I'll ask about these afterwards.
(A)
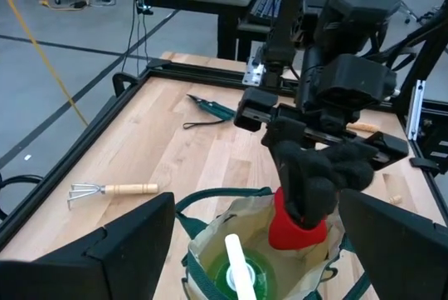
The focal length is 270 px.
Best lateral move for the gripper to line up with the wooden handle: left.
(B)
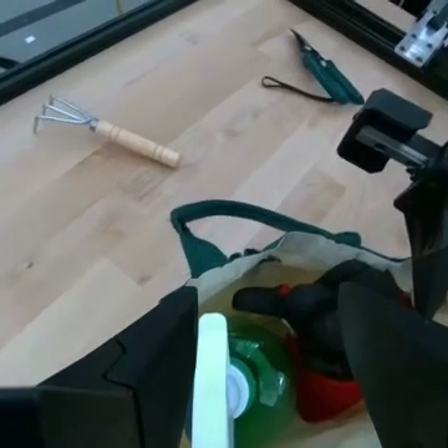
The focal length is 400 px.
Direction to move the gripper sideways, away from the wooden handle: right.
